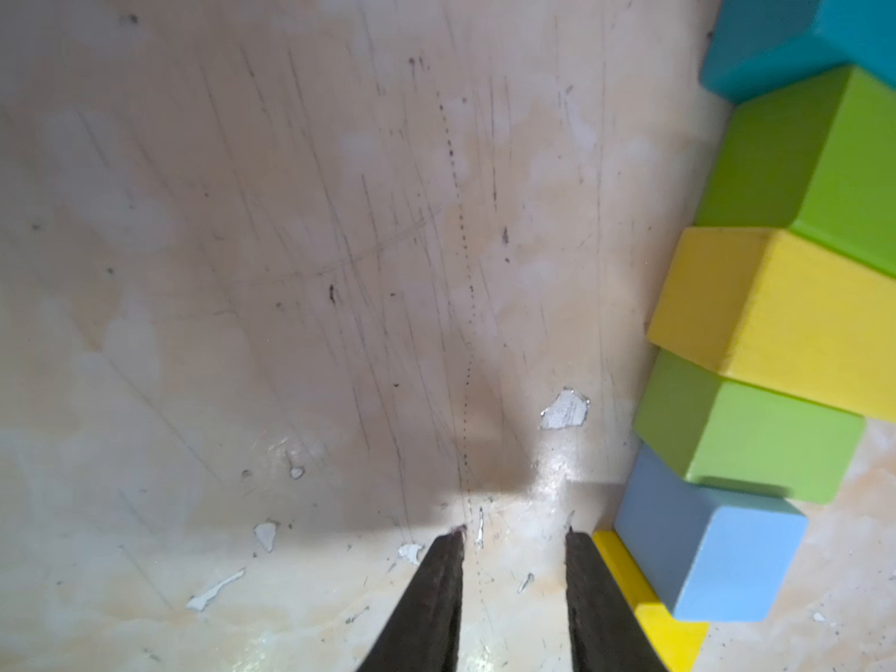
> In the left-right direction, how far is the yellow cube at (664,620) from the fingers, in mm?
Around 39 mm right.
